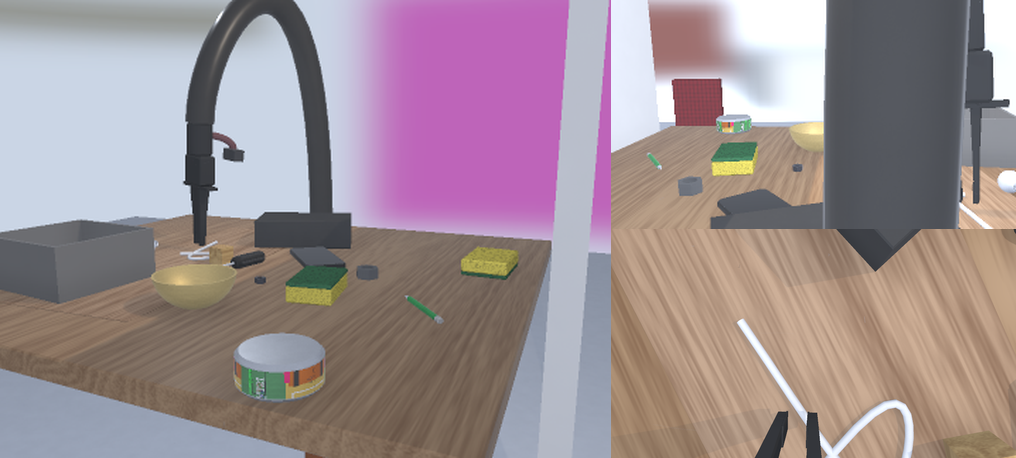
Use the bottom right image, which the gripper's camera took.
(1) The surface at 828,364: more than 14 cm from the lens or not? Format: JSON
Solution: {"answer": true}
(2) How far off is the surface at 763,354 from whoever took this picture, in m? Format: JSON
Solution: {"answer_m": 0.174}
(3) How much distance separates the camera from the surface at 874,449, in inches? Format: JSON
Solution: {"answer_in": 7.0}
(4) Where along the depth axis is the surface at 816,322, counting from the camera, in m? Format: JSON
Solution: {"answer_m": 0.173}
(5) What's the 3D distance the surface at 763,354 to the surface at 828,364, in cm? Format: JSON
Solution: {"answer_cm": 4.5}
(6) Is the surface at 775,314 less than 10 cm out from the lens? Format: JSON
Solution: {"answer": false}
